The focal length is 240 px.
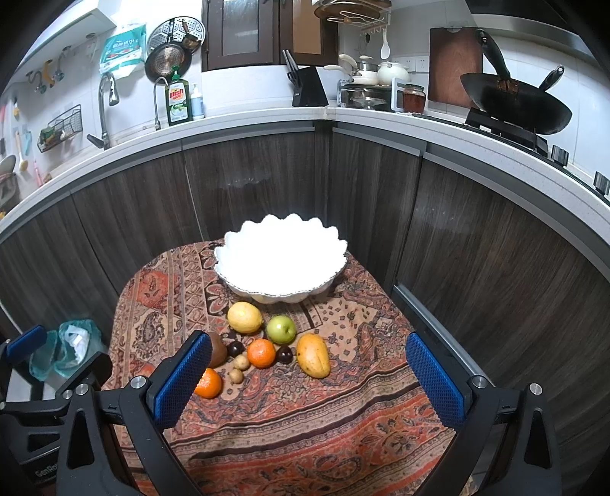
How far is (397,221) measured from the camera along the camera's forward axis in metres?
0.506

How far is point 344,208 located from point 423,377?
668mm

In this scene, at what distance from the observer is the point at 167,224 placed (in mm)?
630

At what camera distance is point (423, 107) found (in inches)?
29.24

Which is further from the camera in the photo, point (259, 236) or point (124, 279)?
point (124, 279)

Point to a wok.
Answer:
(515, 103)

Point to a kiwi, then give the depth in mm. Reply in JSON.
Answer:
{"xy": [218, 350], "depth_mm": 336}

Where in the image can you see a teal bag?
(65, 355)

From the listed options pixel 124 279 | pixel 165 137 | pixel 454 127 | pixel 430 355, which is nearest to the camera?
pixel 430 355

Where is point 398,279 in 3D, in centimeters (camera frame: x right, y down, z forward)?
(23.0, 3.9, 56.7)

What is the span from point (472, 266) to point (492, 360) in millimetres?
195

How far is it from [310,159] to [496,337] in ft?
2.300

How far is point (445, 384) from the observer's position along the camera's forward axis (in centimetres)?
6.8

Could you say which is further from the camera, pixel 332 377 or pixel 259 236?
pixel 259 236

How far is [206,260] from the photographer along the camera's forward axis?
571 mm

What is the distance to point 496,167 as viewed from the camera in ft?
0.764

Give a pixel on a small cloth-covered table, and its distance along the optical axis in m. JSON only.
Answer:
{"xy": [343, 420], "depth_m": 0.277}

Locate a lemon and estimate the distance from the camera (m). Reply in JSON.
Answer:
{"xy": [245, 317], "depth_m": 0.381}

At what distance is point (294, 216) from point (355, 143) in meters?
0.259

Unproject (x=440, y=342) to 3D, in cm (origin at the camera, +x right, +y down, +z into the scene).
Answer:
(30.7, 18.4, 46.2)

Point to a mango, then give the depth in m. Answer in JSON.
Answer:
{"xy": [313, 355], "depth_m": 0.336}

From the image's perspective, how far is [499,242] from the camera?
10.92 inches

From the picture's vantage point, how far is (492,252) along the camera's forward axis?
0.296 m
